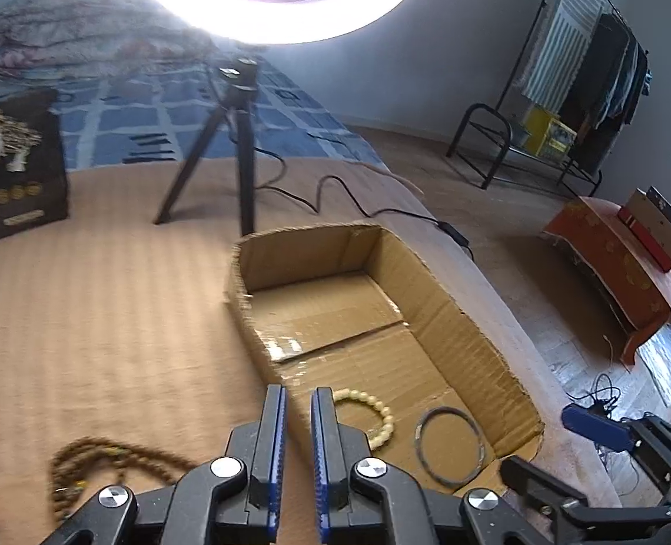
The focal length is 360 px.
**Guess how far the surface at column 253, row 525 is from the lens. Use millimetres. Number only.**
56

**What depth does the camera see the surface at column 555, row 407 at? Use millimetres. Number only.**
352

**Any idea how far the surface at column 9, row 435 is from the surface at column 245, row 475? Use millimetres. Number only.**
241

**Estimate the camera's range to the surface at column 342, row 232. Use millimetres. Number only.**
349

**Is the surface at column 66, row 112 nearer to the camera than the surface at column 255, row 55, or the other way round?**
surface at column 255, row 55

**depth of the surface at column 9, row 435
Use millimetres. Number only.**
160

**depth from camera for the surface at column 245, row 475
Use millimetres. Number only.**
69

